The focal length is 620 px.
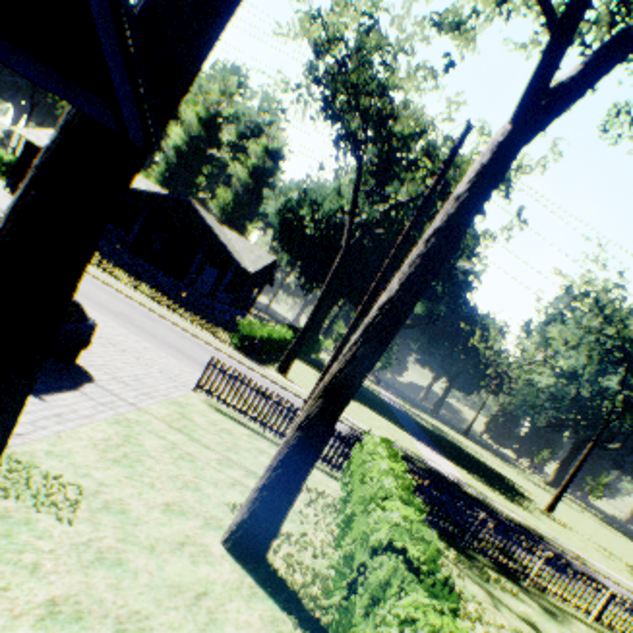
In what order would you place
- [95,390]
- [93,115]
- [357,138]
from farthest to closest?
[357,138], [95,390], [93,115]

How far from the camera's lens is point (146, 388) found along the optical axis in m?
17.0

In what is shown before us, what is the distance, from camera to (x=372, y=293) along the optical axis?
21.8 metres

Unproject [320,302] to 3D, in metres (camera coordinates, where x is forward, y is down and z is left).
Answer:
(37.52, -0.49, -0.26)

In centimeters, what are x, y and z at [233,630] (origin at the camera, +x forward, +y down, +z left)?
(741, 403, 108)

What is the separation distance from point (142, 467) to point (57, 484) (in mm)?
2460

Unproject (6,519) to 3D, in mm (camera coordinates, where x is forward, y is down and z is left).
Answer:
(7327, 2482, 3727)

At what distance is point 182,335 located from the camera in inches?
1197

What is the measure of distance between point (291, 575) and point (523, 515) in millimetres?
31288

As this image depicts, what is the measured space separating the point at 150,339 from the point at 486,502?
20.0 meters

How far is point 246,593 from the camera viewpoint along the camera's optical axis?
8.55 meters

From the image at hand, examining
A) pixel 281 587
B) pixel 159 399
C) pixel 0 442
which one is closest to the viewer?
pixel 0 442

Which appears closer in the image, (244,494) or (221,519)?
(221,519)

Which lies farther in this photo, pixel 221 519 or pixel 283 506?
pixel 221 519

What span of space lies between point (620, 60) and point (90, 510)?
1038 cm

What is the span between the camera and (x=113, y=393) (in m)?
14.8

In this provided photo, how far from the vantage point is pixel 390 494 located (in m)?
12.1

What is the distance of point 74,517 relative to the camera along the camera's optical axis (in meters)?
8.08

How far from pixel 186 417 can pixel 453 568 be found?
8363 mm

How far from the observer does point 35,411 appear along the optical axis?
11200 millimetres

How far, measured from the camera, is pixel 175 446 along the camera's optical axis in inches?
530

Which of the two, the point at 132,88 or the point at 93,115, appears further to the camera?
the point at 93,115

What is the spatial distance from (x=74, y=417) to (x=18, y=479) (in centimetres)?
362
